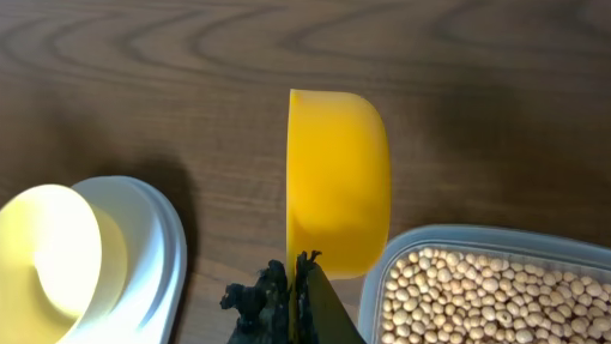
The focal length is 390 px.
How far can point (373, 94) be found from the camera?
33.5 centimetres

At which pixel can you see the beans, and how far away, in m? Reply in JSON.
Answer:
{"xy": [500, 317], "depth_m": 0.222}

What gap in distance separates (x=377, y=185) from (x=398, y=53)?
0.259 m

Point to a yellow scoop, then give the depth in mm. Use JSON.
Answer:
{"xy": [338, 185], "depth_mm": 110}

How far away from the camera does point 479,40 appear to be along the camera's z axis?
32.9cm

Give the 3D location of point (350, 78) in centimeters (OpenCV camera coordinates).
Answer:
(3.9, -8.3, 34.4)

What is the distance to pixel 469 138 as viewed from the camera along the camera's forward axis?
1.007ft

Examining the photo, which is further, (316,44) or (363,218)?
(316,44)

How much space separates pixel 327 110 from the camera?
12.1cm

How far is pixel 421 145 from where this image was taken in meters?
0.313

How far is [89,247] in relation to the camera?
29.9 cm

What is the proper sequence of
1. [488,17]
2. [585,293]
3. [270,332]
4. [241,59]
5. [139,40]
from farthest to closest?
[139,40], [241,59], [488,17], [585,293], [270,332]

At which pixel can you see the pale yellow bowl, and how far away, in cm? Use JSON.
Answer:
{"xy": [32, 269], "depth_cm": 30.4}

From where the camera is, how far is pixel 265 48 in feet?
1.226

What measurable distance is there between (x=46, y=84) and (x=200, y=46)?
0.646 feet

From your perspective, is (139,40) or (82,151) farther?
(139,40)

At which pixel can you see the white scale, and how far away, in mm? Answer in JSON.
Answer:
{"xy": [158, 245], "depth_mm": 295}

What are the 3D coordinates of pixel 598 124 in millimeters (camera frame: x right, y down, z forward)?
(210, -35, 291)

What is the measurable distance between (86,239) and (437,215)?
272 mm

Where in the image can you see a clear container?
(476, 236)

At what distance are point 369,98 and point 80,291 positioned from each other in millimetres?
281

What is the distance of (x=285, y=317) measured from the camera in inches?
2.91
